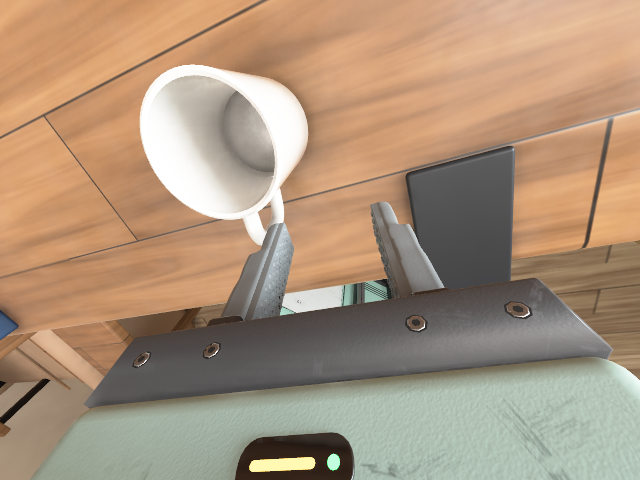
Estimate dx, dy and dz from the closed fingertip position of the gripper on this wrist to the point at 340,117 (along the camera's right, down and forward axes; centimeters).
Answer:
(1.0, -9.0, 4.9)

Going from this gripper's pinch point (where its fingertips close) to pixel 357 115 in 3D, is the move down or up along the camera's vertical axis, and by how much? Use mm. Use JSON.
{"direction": "up", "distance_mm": 90}

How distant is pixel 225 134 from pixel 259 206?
0.348 feet

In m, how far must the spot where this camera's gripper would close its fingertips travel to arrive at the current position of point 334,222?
0.10

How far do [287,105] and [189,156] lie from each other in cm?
7.5

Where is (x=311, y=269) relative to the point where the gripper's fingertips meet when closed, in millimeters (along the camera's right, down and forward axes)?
(-16, 41, 132)

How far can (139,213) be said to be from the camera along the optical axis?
279 millimetres

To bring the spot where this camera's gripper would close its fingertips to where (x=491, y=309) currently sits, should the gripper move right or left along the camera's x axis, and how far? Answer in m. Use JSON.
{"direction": "right", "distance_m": 0.031}

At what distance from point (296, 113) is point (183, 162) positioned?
0.08 metres

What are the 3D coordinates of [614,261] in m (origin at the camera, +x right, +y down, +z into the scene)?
(1.147, 0.084, 0.989)

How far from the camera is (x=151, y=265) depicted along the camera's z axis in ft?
1.04

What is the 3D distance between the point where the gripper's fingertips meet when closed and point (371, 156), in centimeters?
9.5

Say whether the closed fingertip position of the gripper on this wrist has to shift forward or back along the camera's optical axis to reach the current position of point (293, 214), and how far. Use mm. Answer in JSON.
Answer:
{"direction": "forward", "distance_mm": 100}

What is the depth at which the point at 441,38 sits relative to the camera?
0.17 metres

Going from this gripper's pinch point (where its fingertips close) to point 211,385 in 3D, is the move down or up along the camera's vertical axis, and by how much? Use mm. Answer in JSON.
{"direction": "down", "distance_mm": 40}

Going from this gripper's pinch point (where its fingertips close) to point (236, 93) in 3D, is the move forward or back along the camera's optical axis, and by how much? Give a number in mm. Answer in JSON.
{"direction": "forward", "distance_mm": 46}

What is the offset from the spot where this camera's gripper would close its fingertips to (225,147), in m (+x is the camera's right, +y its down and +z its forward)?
(-0.086, -0.071, 0.062)

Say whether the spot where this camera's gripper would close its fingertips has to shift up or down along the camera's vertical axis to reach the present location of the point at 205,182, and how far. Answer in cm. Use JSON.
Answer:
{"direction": "up", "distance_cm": 3.3}

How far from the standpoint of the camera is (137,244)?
0.995 feet

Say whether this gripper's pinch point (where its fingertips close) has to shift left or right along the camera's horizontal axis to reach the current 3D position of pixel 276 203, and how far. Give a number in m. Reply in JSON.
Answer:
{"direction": "left", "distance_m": 0.043}
